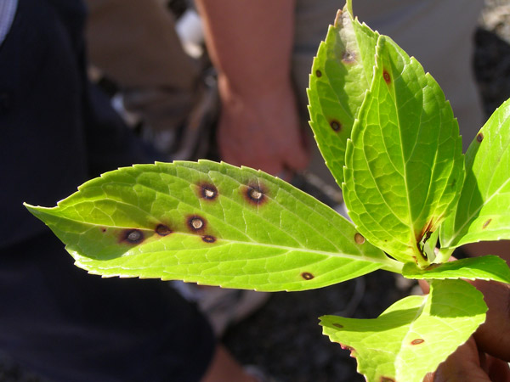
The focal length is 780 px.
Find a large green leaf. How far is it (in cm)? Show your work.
Pixel: (208, 229)
Opposite edges: (27, 206), (394, 262)
Apparent size = √((394 − 27)² + (262 − 206)²) = 371 px
True size ≈ 12.5 cm
Depth = focal length × true size ÷ apparent size = 780 × 12.5 ÷ 371 = 26.3 cm
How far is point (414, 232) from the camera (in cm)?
26.2
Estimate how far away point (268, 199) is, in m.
0.26
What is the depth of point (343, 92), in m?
0.27
